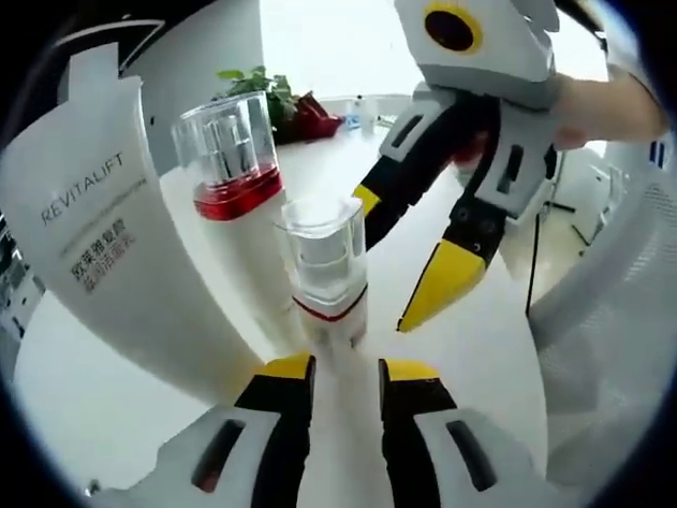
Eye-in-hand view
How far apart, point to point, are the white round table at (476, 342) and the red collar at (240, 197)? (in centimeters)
19.0 cm
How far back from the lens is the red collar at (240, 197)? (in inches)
3.3 in
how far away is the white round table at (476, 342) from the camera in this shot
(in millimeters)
149 mm
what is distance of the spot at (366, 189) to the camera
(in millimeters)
120 mm
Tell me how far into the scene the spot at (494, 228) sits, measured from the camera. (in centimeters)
7.5 cm
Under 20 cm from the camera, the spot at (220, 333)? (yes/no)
Yes
